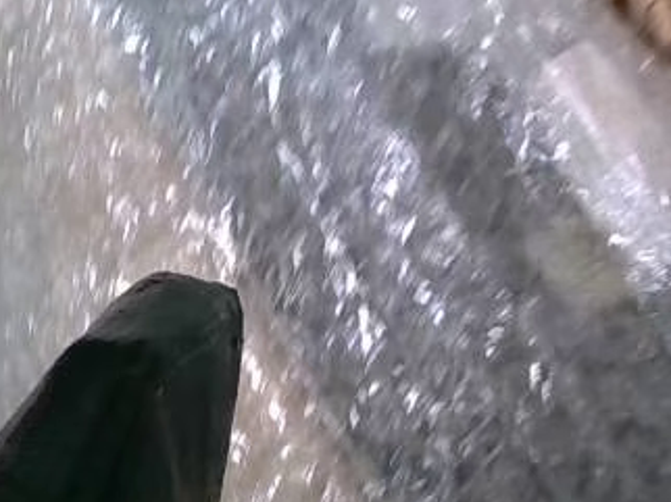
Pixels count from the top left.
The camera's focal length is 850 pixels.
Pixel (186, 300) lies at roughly 9.3cm from the camera.
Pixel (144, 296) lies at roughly 9.5cm from the camera.
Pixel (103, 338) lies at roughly 7.9cm from the camera.
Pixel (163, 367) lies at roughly 7.6cm from the camera.
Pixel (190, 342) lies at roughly 8.3cm from the camera.
